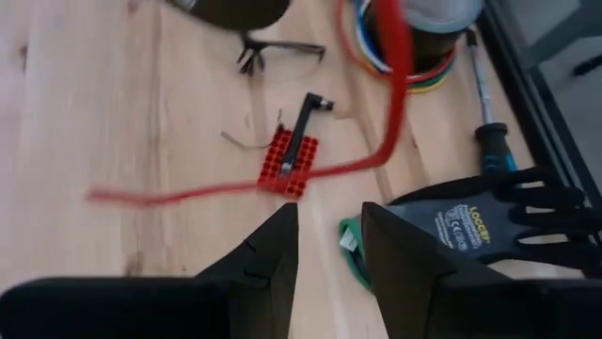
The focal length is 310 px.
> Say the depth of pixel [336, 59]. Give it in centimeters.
approximately 36.1 cm
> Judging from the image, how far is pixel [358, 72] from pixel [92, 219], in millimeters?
approximately 314 mm
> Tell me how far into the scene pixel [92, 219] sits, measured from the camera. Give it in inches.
approximately 10.6 in
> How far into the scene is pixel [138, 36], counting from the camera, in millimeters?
approximately 335 mm
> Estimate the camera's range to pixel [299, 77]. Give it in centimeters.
approximately 34.7 cm
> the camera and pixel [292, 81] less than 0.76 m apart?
yes
